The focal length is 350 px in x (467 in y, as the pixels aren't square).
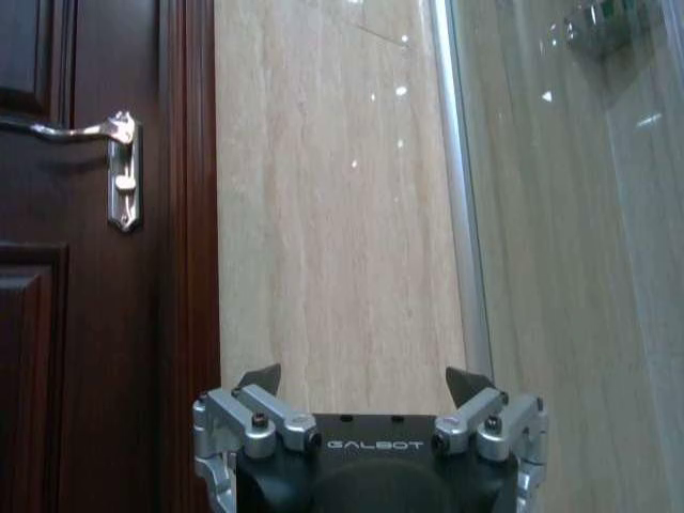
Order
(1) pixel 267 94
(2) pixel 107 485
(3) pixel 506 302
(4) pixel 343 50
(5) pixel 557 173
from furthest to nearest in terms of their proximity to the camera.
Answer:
(5) pixel 557 173, (3) pixel 506 302, (4) pixel 343 50, (1) pixel 267 94, (2) pixel 107 485

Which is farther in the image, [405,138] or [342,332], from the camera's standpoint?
[405,138]

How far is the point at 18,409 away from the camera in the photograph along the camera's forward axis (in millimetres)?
438

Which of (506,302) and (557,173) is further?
(557,173)

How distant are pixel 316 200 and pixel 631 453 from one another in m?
1.060

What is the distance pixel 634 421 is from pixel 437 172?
86.7 cm

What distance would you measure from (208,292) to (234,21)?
335 millimetres

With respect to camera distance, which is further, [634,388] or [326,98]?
[634,388]

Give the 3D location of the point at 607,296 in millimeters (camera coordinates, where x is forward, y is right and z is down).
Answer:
(1030, 796, 74)

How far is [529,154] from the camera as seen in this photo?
924 millimetres

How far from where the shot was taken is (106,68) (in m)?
0.534

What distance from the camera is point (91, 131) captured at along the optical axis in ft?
1.570

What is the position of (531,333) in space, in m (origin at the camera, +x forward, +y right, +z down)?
(0.806, 0.441, 0.124)

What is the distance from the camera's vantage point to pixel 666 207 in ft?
3.472

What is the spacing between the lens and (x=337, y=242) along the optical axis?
581mm

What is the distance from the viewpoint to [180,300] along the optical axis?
44.8 centimetres

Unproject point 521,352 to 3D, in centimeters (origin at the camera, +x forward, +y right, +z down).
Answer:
(77.3, 39.9, 14.9)

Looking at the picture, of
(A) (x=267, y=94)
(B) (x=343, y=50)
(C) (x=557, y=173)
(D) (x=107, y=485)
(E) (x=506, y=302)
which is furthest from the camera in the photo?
(C) (x=557, y=173)

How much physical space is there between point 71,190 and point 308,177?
34.2 centimetres

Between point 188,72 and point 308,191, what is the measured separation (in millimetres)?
216

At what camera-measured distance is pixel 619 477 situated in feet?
3.022

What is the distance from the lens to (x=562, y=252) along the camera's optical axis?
0.939 meters

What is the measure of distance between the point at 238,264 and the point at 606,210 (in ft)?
3.866
